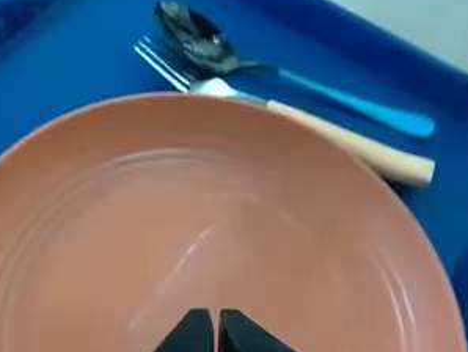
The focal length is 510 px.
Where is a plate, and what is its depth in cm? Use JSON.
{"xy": [173, 203], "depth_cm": 31.7}
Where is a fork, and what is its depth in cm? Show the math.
Location: (404, 167)
Edges: (136, 52), (431, 179)
Apparent size = √((431 − 136)² + (179 − 52)²) = 321 px
Physical size ≈ 21.4 cm
Distance from the camera = focal length × physical size / apparent size = 510 × 21.4 / 321 = 34.0 cm
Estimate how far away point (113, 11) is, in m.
0.38
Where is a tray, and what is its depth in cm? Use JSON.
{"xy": [30, 57], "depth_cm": 35.0}
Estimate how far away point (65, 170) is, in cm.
29.6
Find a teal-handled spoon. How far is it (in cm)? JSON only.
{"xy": [193, 35], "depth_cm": 35.0}
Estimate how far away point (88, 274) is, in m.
0.30
